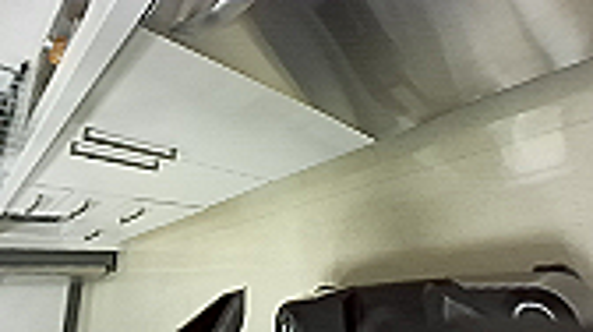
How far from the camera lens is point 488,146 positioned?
0.850 metres

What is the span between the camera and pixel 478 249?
823 mm

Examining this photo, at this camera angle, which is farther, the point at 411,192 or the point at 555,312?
the point at 411,192

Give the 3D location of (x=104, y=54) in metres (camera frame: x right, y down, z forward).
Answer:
(-0.308, -0.179, 0.511)

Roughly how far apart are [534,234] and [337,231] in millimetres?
566

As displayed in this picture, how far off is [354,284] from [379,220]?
0.222 meters

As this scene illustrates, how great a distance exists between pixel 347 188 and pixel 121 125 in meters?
0.728

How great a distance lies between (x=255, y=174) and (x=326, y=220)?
31.1 centimetres

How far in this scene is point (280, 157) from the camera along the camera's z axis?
1.035 meters

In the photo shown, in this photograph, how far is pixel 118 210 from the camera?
4.990 ft

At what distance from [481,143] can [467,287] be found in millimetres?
448

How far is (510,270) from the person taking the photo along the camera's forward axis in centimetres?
76.6

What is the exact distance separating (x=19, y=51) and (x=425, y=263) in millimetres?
1768

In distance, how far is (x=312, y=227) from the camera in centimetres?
120.7

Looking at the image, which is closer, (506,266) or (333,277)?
(506,266)

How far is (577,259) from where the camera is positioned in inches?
27.13

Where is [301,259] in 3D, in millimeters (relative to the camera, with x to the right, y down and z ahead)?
(22, 356, 1209)

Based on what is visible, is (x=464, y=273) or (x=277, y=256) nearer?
(x=464, y=273)

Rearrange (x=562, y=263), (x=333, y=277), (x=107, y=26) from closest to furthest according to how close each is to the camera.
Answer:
(x=107, y=26) < (x=562, y=263) < (x=333, y=277)

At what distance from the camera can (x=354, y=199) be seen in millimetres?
1103

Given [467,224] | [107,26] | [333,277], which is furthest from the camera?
[333,277]

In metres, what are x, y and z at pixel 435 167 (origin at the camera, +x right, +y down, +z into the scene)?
(0.409, 0.006, 0.932)

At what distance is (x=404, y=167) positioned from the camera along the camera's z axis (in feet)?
3.280
